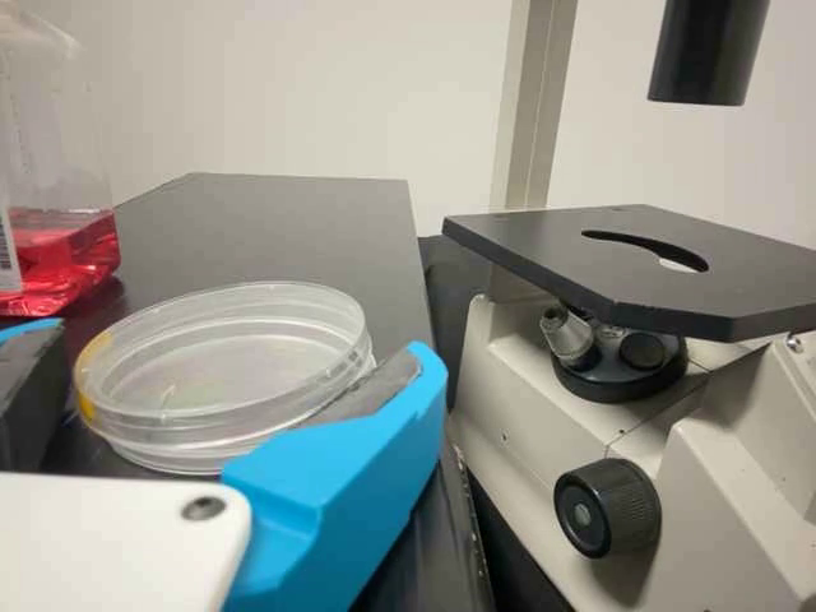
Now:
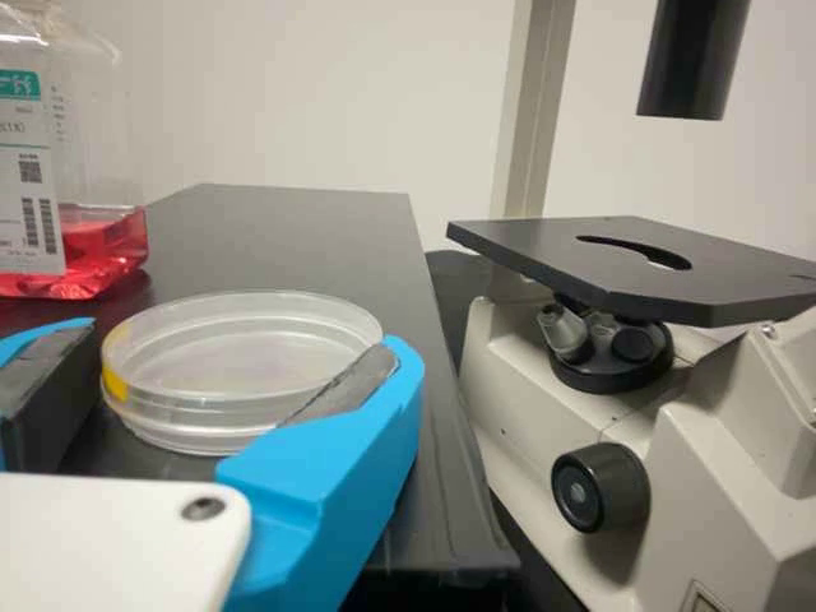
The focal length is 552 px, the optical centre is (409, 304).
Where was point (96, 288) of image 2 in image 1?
[61, 301]
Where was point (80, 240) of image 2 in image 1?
[39, 252]
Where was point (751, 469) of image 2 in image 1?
[772, 495]
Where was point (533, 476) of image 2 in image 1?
[535, 486]
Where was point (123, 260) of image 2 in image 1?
[91, 268]
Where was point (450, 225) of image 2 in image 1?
[447, 221]
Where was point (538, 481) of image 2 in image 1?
[540, 492]
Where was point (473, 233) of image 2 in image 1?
[471, 232]
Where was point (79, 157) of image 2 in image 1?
[35, 160]
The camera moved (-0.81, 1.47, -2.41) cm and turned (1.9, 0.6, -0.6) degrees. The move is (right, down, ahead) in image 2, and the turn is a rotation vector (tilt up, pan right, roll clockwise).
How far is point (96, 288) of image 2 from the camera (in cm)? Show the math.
Match in image 1: (61, 301)
Lens distortion: small
With the camera's turn undone = (61, 301) rotated by (-1.9, -0.6, 0.6) degrees = (53, 316)
Disparity in x = 53 - 96 = -43 px
Pixels from centre = 53 - 409 = -356 px
Depth = (focal length · move right - pixels from centre · move ahead) / disparity = (552 · (-0.81) - (-356) · (-2.41)) / (-43) = (-447.12 - 857.96) / (-43) = -1305.08 / (-43) = 30.4 cm
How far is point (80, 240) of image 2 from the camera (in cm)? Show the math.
Match in image 1: (39, 252)
Lens distortion: small
With the camera's turn undone = (39, 252) rotated by (-1.9, -0.6, 0.6) degrees = (32, 266)
Disparity in x = 32 - 80 = -48 px
Pixels from centre = 32 - 409 = -377 px
Depth = (focal length · move right - pixels from centre · move ahead) / disparity = (552 · (-0.81) - (-377) · (-2.41)) / (-48) = (-447.12 - 908.57) / (-48) = -1355.69 / (-48) = 28.2 cm
